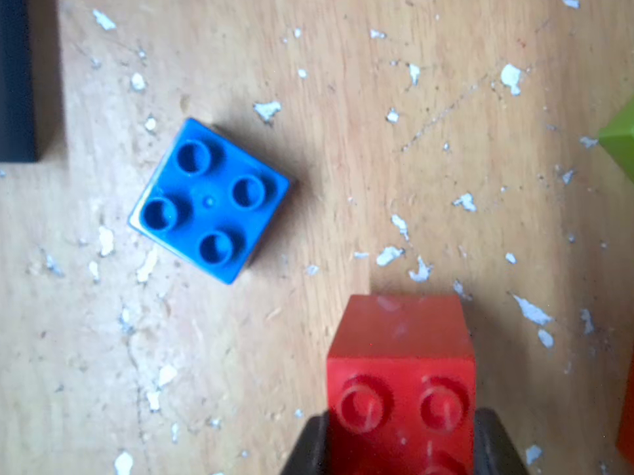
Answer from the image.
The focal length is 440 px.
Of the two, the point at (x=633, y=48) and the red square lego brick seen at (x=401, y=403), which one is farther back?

The point at (x=633, y=48)

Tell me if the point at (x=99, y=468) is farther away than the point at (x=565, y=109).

Yes

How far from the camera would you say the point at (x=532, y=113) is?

130 mm

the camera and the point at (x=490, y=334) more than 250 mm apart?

No

